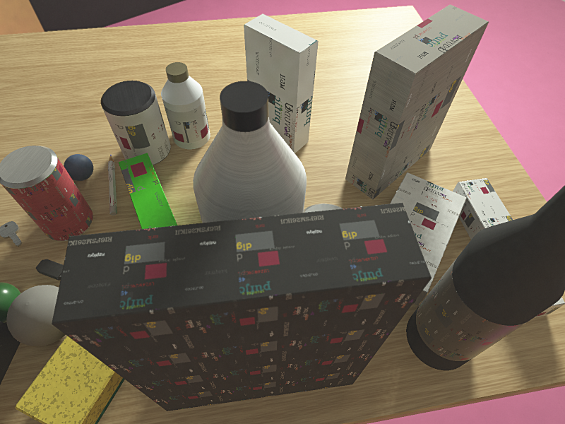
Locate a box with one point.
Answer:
[283,75]

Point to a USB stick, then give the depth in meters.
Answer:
(50, 268), 0.507 meters

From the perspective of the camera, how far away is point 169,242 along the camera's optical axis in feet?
0.753

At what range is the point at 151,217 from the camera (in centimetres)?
51.5

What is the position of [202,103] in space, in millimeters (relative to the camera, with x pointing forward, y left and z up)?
(594, 120, 163)

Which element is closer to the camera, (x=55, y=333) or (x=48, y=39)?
(x=55, y=333)

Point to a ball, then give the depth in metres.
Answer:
[78, 167], 0.572 metres

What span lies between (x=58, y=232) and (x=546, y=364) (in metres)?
0.620

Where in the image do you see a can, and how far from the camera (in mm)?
[136, 120], 542 mm

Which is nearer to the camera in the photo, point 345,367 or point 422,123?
point 345,367

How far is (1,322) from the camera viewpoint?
1.397ft

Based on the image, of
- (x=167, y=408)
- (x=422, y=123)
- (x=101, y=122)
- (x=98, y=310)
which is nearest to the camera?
(x=98, y=310)

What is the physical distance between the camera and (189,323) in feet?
0.743

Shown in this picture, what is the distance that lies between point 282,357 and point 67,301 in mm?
169

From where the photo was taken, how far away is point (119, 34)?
827 mm

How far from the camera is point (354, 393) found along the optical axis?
436 millimetres

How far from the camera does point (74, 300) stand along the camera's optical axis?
8.20 inches

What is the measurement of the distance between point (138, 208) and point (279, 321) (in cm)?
34.3

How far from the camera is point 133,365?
277mm

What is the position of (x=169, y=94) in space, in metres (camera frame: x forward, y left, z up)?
(0.567, 0.162, 0.168)

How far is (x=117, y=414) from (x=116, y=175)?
1.111 feet
